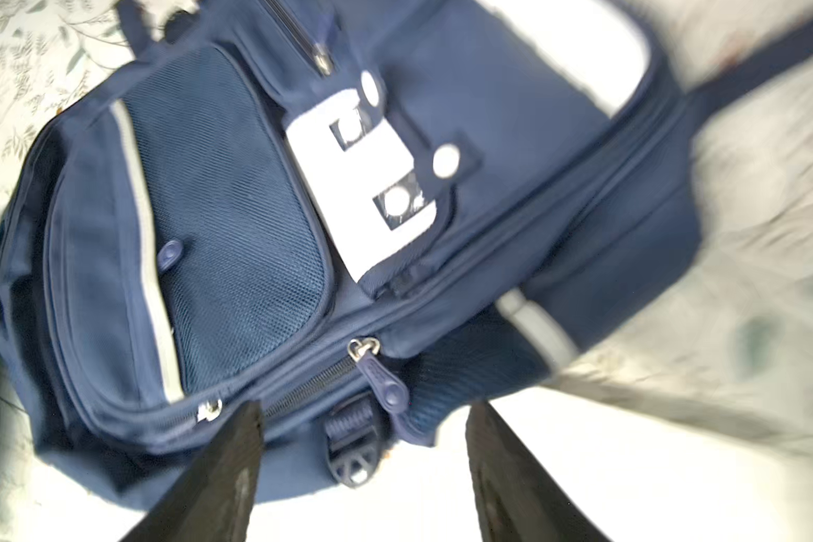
How much left-right adjustment before the fingers are lined up with the strap buckle at [352, 452]? In inches, please. Count right as positive.
-0.2

For the gripper to line up with the strap buckle at [352, 452], what vertical move in the end effector's frame is needed? In inches, please. Positive means down.
+2.8

